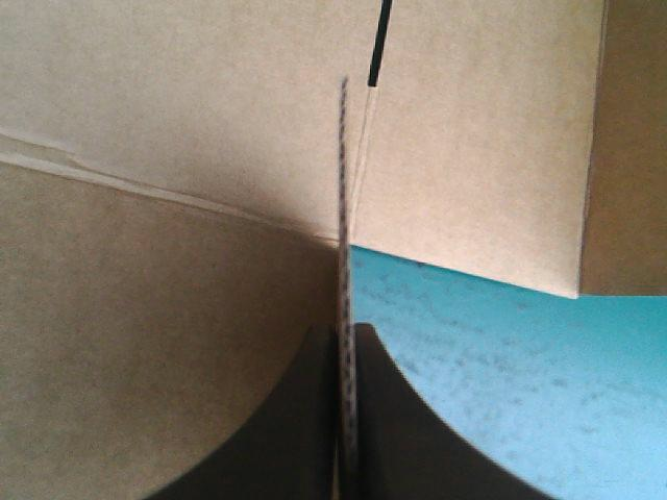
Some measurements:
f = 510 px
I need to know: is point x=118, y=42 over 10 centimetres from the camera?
yes
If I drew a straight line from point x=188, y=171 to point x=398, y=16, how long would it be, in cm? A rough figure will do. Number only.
11
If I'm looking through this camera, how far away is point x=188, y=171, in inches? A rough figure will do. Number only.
6
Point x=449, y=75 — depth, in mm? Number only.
214
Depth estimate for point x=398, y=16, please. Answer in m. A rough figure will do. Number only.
0.21
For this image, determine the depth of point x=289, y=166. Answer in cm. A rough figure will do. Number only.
18
